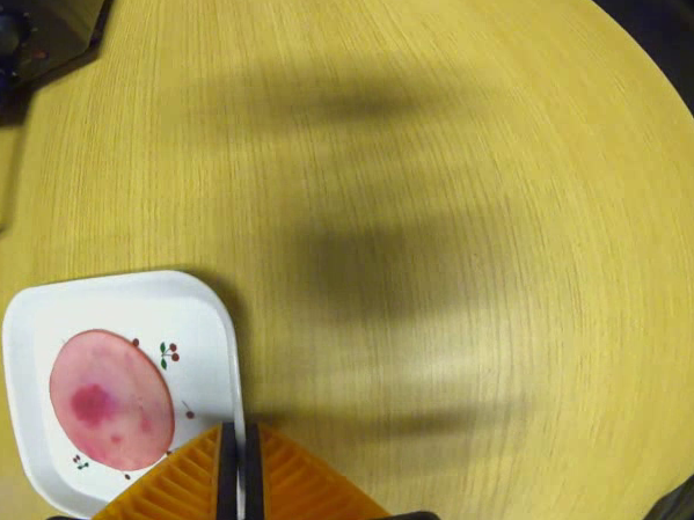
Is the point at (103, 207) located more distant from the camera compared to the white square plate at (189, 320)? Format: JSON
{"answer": true}
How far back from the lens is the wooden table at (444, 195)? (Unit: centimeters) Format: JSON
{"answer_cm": 16.6}
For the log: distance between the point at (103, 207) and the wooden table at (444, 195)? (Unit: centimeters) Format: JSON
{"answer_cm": 17.9}
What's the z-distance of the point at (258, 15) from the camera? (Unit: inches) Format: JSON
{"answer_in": 8.0}
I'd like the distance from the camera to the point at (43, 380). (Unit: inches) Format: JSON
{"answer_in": 5.4}
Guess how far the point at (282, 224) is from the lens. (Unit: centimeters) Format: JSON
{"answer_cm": 16.6}
